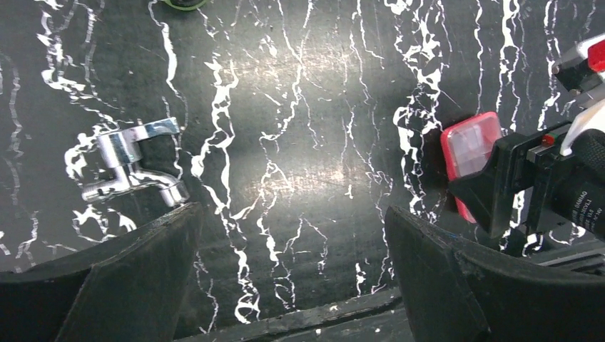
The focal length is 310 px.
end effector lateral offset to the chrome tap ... 5.8 inches left
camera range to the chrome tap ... 10.2 inches
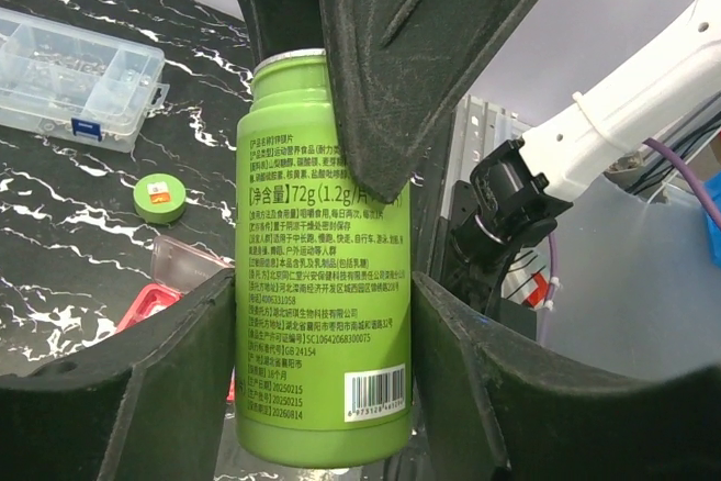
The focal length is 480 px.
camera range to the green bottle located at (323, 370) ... 4.5 inches
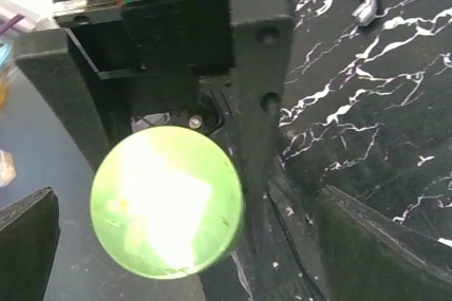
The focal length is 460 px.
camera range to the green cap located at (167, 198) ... 5.8 inches
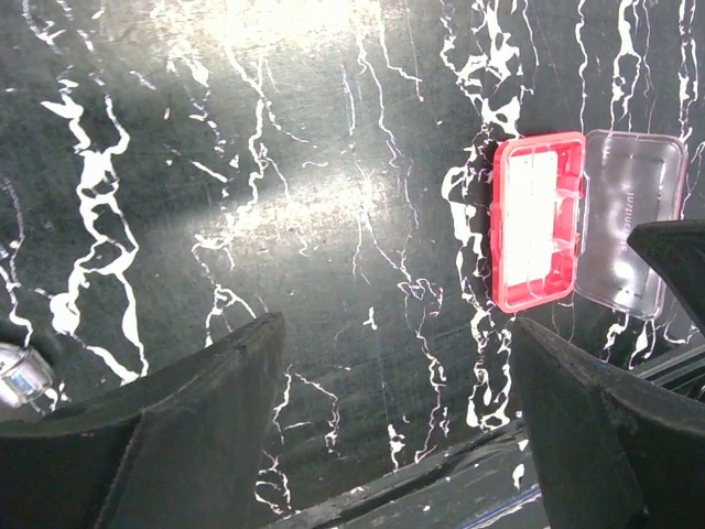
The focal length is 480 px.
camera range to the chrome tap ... 8.3 inches
